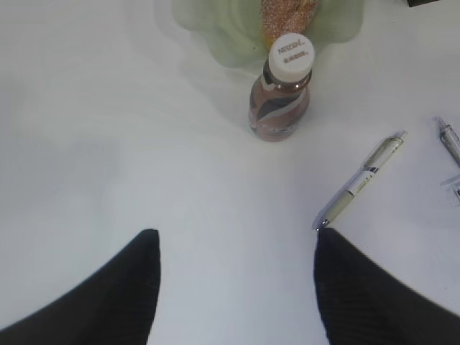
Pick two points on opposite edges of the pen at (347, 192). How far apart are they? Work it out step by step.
True size ~ 14.9 cm
Edge pixels: (316, 229), (402, 130)
Size in the image = sqrt((402 - 316)**2 + (229 - 130)**2) = 131 px
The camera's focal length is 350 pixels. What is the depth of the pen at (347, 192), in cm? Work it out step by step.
Distance from the camera = focal length * true size / size in the image = 350 * 14.9 / 131 = 39.8 cm
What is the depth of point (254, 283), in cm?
37.7
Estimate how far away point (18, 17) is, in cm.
43.9
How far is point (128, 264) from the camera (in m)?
0.092
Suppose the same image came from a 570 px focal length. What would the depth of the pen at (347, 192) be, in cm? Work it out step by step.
Distance from the camera = focal length * true size / size in the image = 570 * 14.9 / 131 = 64.8 cm
